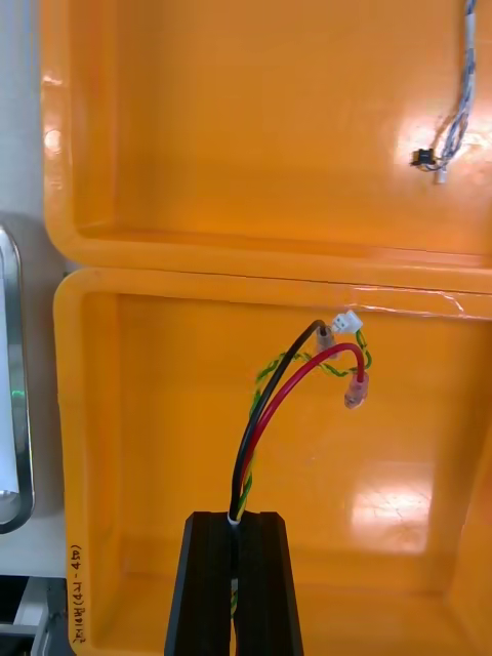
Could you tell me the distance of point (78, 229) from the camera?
22.7cm

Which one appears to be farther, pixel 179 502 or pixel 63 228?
pixel 179 502

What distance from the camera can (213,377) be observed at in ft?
1.039

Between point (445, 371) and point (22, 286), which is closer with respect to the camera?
point (22, 286)

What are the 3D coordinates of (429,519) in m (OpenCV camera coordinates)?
(0.168, 0.167, 0.349)

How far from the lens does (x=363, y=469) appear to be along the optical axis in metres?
0.337

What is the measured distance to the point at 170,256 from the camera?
231 mm

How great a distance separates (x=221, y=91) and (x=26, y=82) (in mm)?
130

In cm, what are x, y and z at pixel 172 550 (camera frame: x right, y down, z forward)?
(-5.7, 19.8, 35.6)

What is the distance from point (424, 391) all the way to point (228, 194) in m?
0.214

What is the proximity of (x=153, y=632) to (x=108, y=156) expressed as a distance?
1.186ft

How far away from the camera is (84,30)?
22.1 centimetres

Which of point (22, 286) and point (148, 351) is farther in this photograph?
point (148, 351)

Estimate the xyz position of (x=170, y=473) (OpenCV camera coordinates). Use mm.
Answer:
(-56, 121, 337)

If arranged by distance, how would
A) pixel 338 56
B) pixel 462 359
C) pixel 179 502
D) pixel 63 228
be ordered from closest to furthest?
pixel 63 228, pixel 338 56, pixel 462 359, pixel 179 502

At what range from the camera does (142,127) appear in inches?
10.70

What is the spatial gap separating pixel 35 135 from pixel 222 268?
0.167 m

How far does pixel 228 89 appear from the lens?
266 millimetres

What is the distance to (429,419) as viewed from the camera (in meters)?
0.326

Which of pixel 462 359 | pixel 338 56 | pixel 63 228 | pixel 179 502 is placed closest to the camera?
pixel 63 228

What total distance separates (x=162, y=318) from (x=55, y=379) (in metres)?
0.101

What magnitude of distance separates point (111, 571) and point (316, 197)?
339 mm

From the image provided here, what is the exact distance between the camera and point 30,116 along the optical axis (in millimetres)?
271
